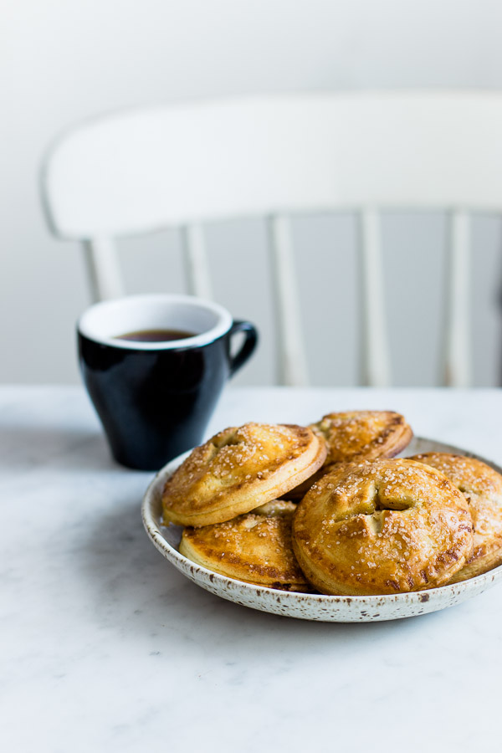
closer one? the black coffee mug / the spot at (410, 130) Should be the black coffee mug.
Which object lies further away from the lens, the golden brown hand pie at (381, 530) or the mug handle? The mug handle, it's more distant.
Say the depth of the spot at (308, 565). It's about 55.2 cm away.
